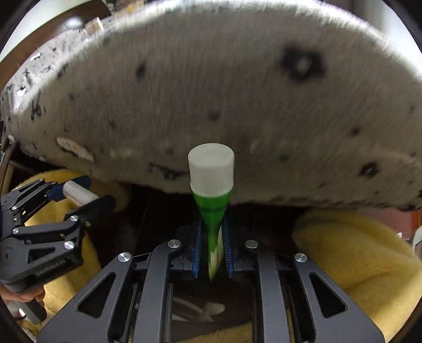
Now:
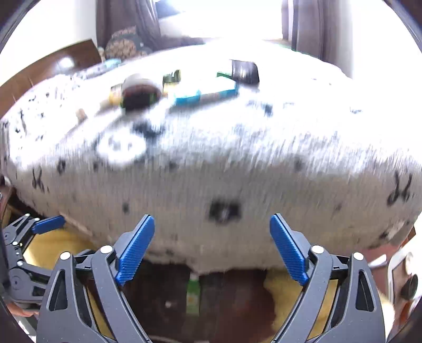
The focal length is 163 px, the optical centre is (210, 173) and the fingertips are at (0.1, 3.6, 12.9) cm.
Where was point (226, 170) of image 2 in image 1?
[298, 15]
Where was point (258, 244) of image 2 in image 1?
[337, 136]
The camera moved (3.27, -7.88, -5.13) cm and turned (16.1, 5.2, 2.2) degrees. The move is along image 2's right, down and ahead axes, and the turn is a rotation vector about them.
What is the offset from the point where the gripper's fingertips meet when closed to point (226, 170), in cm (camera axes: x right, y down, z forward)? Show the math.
In image 1: (298, 15)
Lens distortion: too large to triangulate
Estimated depth ≈ 13.3 cm
Right of the camera = (x − centre x) × depth ÷ focal length = (226 − 210) × 13.3 ÷ 163 = 1.3 cm
Down from the camera = (y − centre y) × depth ÷ focal length = (170 − 173) × 13.3 ÷ 163 = -0.2 cm
Offset = (right, down, depth) − fingertips = (1.3, -0.2, 13.3) − (0.1, 3.6, 12.9) = (1.2, -3.8, 0.4) cm
Would the fingertips close on that exact spot? no
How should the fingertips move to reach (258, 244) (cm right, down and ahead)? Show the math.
In image 1: (337, 136)
Lens distortion: too large to triangulate
Estimated depth ≈ 15.6 cm
Right of the camera ≈ 5.1 cm
Down from the camera ≈ 7.6 cm
Offset = (right, down, depth) − fingertips = (5.1, 7.6, 15.6) − (0.1, 3.6, 12.9) = (5.0, 4.0, 2.7) cm
Would the fingertips close on that exact spot? no
